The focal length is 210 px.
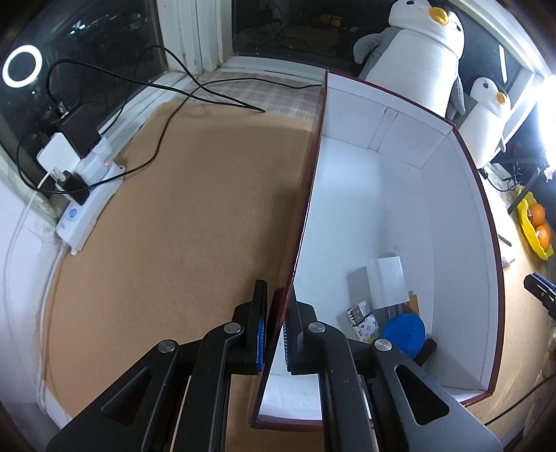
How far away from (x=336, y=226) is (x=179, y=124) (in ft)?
0.901

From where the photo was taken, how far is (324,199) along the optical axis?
231 millimetres

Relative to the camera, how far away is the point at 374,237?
0.216 metres

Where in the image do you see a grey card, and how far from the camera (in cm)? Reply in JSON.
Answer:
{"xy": [360, 284], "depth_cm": 19.4}

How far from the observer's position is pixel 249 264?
19.8cm

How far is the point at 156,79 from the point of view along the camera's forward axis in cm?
31.1

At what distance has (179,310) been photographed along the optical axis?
17.4 centimetres

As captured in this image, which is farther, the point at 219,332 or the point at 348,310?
the point at 348,310

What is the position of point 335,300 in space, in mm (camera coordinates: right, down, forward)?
(58, 64, 186)

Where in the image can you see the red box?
(309,208)

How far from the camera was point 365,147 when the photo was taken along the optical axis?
0.274 meters

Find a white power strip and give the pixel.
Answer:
(87, 217)

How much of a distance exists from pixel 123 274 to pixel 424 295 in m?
0.331

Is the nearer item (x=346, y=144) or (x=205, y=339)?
(x=205, y=339)

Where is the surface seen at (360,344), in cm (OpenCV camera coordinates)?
(3.5, 4.5, 7.3)

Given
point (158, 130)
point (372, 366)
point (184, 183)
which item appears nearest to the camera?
point (372, 366)

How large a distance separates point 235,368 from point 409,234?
24.0cm

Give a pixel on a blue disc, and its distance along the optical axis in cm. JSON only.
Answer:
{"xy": [402, 330], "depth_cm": 15.2}

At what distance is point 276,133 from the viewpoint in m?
0.276

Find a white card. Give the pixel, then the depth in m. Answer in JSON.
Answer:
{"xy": [390, 281], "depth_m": 0.174}

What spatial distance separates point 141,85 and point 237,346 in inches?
18.31

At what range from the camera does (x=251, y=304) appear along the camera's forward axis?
98 millimetres

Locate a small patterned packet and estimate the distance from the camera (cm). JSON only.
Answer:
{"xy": [366, 324], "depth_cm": 16.8}
